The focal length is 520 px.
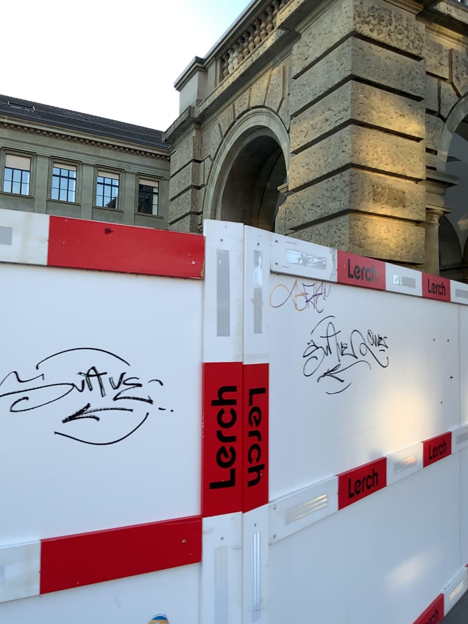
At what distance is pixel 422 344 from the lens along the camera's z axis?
9.97ft

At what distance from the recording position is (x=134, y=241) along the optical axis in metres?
1.63

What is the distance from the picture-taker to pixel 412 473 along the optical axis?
2916 mm

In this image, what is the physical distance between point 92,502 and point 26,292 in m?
0.65

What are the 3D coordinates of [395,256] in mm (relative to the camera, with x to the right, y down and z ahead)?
(861, -262, 2756)

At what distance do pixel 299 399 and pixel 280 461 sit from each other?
25 cm

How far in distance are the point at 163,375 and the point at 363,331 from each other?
118 centimetres

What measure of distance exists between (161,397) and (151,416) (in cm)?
7

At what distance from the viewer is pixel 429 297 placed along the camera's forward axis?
303cm

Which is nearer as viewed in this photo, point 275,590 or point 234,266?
point 234,266

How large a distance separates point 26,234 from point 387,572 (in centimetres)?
239

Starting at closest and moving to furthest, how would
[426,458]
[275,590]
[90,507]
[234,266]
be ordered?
[90,507]
[234,266]
[275,590]
[426,458]

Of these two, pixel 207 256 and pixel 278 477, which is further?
pixel 278 477

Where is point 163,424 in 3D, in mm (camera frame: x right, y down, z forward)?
(-227, 387, 1687)

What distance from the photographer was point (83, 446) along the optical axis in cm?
155

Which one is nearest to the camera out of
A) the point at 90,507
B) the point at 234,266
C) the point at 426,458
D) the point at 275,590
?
the point at 90,507

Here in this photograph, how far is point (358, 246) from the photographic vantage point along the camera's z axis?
8.73ft

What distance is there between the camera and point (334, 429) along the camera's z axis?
2.28 meters

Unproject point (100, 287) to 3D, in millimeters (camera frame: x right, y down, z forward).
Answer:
(-410, -54, 1595)

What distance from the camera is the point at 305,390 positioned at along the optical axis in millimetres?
2109

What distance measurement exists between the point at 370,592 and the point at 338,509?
572mm

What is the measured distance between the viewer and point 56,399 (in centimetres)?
152

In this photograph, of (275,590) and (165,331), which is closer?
(165,331)
